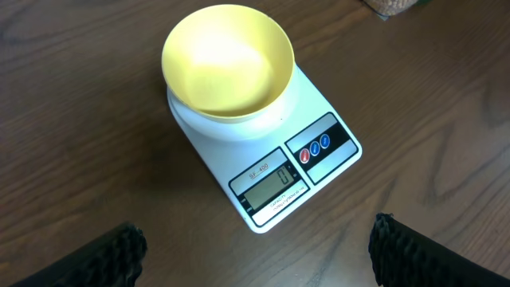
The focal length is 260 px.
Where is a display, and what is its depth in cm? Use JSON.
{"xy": [273, 183], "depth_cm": 26.6}
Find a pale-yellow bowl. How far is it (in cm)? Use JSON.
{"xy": [227, 59], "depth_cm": 27.9}
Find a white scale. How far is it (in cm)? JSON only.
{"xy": [276, 155], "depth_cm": 27.3}
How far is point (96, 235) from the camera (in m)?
0.255
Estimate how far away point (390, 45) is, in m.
0.355
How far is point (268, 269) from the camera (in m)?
0.256
